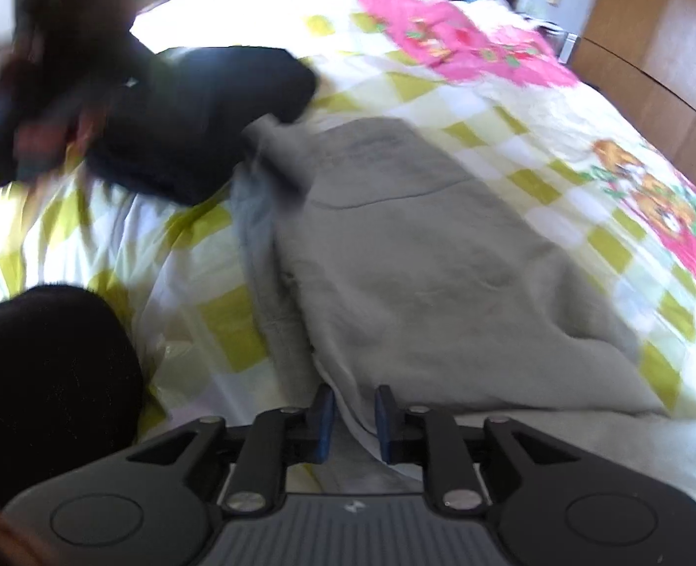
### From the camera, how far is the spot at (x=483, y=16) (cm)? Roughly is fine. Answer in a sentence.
The depth is 89 cm.

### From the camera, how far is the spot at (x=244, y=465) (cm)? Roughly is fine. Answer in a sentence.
The depth is 6 cm.

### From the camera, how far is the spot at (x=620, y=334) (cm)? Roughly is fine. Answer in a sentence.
The depth is 20 cm.

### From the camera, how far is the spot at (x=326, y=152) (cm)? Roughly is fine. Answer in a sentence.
The depth is 30 cm.

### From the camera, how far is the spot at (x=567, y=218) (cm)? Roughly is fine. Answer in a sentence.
The depth is 33 cm.

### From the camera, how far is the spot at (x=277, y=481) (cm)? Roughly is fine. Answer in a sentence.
The depth is 6 cm.

